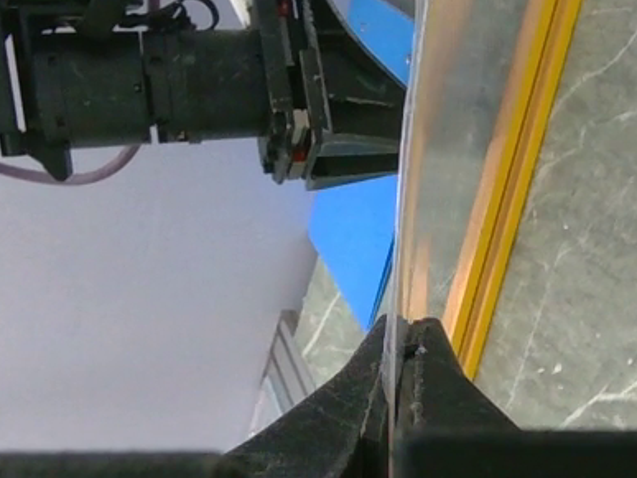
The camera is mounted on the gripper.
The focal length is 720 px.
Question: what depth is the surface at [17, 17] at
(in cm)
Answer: 34.5

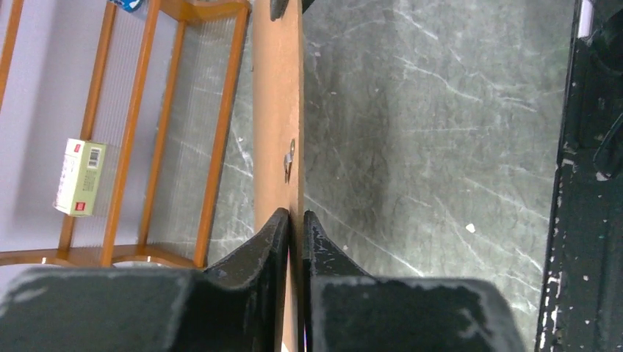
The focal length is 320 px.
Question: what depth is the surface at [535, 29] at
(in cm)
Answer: 35.6

